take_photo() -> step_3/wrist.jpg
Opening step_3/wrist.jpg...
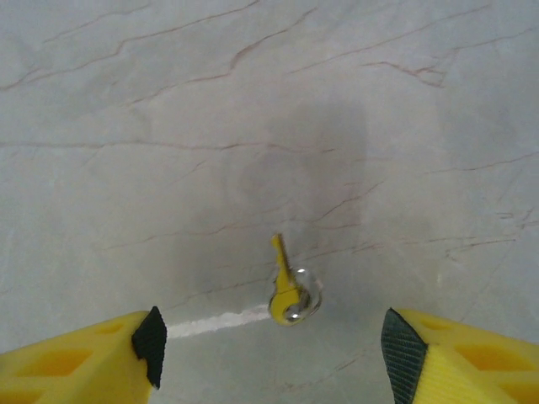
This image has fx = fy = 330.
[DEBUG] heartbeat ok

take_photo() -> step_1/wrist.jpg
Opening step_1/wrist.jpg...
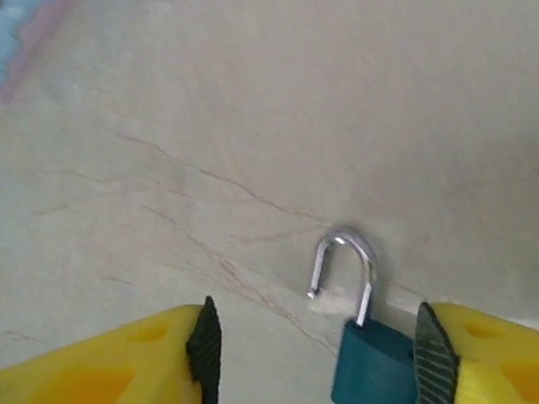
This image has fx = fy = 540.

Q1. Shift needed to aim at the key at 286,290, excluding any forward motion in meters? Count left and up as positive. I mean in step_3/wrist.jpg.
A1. (-0.005, +0.001)

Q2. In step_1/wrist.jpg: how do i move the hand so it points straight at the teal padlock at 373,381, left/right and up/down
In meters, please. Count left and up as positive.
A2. (-0.016, -0.045)

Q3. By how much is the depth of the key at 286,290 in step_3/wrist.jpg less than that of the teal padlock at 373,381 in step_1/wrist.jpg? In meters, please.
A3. 0.031

